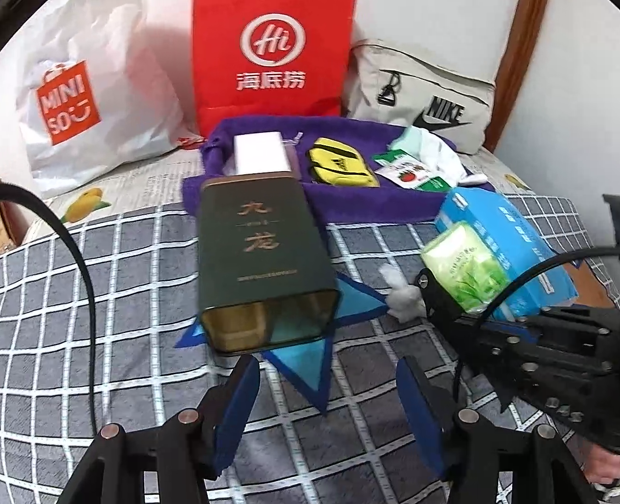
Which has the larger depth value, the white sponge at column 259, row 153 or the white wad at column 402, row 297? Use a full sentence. Of the white sponge at column 259, row 153 and the white wad at column 402, row 297, the one farther from the camera is the white sponge.
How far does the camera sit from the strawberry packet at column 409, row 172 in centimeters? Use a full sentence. Seen from the camera, the strawberry packet at column 409, row 172 lies at a depth of 33.6 centimetres.
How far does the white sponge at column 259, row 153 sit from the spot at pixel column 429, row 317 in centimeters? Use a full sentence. The 3D distance between the spot at pixel column 429, row 317 and the white sponge at column 259, row 153 comes to 22.1 centimetres.
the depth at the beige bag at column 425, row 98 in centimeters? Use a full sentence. The image puts the beige bag at column 425, row 98 at a depth of 40.5 centimetres.
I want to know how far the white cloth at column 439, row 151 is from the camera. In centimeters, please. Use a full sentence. The distance between the lens and the white cloth at column 439, row 151 is 35.1 centimetres.
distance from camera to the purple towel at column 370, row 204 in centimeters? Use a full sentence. The image puts the purple towel at column 370, row 204 at a depth of 26.7 centimetres.
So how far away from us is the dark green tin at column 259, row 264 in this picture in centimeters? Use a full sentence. The dark green tin at column 259, row 264 appears at a camera distance of 15.3 centimetres.
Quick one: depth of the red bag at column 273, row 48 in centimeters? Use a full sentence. The camera is separated from the red bag at column 273, row 48 by 32.1 centimetres.
